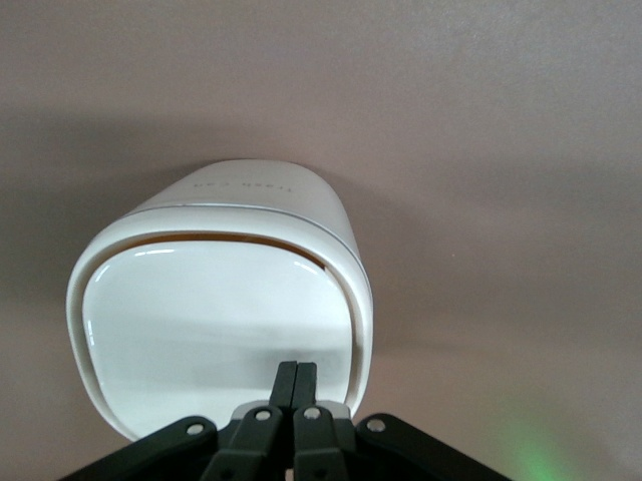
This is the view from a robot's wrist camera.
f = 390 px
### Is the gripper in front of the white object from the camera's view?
Yes, the black gripper overlaps the lower part of the white object.

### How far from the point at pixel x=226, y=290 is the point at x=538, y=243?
About 9.7 inches apart.

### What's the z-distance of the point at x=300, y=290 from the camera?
Depth: 5.7 inches.

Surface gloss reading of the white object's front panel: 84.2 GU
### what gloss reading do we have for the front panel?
84.2 GU

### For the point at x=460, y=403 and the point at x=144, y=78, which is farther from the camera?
The more distant is the point at x=460, y=403.

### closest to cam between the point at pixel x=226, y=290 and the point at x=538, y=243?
The point at pixel x=226, y=290 sits closer.

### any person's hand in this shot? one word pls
No

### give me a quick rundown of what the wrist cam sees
A rounded white object with a glossy front panel sits against a plain beige-grey surface. Black gripper parts with visible screws come in from the bottom edge and overlap it. There's a faint green glow in the lower right corner.

